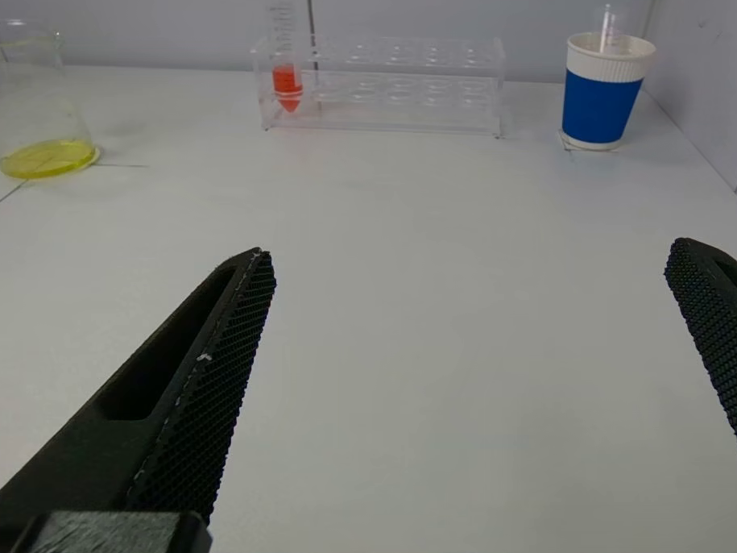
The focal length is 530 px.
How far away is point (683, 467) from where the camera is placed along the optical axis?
0.222 m

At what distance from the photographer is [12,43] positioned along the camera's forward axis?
40.6 centimetres

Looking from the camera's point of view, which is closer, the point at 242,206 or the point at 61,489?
the point at 61,489

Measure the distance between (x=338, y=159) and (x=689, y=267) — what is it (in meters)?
0.398

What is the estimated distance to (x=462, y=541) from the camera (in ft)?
0.675

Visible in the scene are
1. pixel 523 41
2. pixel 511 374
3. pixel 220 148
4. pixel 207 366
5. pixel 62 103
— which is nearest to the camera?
pixel 207 366

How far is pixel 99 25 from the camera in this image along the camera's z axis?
0.690 m

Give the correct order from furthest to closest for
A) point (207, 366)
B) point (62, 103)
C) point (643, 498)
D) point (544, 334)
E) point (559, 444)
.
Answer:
point (62, 103), point (544, 334), point (559, 444), point (643, 498), point (207, 366)

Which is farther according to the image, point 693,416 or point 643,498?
point 693,416

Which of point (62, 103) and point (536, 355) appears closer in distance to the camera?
point (536, 355)

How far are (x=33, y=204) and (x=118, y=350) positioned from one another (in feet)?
0.653

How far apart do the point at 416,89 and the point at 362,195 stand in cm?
23.9

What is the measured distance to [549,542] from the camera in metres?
0.202

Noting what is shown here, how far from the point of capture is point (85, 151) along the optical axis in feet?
1.571

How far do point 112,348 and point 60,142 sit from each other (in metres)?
0.242

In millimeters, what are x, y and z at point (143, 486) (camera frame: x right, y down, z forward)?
(-29, 27, 71)

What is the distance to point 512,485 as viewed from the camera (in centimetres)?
22.3

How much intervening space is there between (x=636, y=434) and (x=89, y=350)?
0.954ft

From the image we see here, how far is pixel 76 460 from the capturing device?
7.4cm

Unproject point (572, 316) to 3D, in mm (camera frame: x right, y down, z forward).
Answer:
(124, 24, 306)

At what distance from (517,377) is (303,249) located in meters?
0.175

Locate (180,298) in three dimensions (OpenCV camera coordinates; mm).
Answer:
(-112, 13, 332)

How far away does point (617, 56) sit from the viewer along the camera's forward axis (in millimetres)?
421
